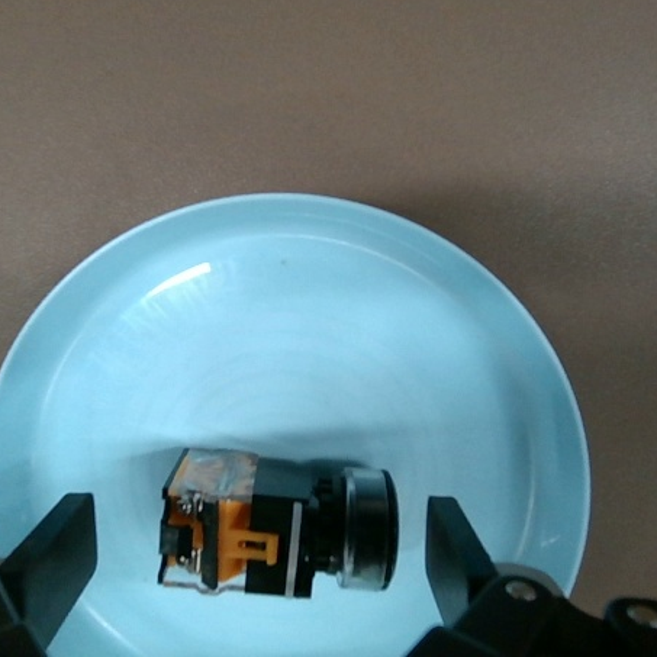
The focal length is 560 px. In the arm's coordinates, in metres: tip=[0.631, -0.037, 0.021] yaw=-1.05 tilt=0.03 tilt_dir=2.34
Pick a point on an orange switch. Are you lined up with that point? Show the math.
Orange switch: pixel (277, 538)
Spot straight below the gripper: (260, 527)
Offset right in the image: about 0.005 m
Offset up in the image: about 0.001 m
Image right, in the arm's axes = (cos(yaw), sin(yaw)) = (cos(-1.05), sin(-1.05)) = (0.498, -0.867)
Image up, in the arm's axes = (-sin(yaw), cos(yaw)) = (0.867, 0.498)
Move = offset right * image right + offset up * image up = 0.005 * (0.498, -0.867) + 0.001 * (0.867, 0.498) = (0.003, -0.004) m
Target = tip + move = (0.631, -0.037) + (0.003, -0.004) = (0.634, -0.041) m
Distance to move = sqrt(0.003^2 + (-0.004)^2) = 0.005 m
Lined up (within 0.02 m)? 0.005 < 0.02, so yes
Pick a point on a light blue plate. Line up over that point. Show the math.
Light blue plate: pixel (263, 309)
Spot straight below the gripper: (260, 527)
Offset right in the image: about 0.001 m
Offset up in the image: about 0.063 m
Image right, in the arm's axes = (cos(yaw), sin(yaw)) = (cos(-1.05), sin(-1.05)) = (0.498, -0.867)
Image up, in the arm's axes = (-sin(yaw), cos(yaw)) = (0.867, 0.498)
Move = offset right * image right + offset up * image up = 0.001 * (0.498, -0.867) + 0.063 * (0.867, 0.498) = (0.055, 0.031) m
Target = tip + move = (0.631, -0.037) + (0.055, 0.031) = (0.686, -0.006) m
Distance to move = sqrt(0.055^2 + 0.031^2) = 0.063 m
Lined up before moving (within 0.02 m)? 0.063 >= 0.02, so no
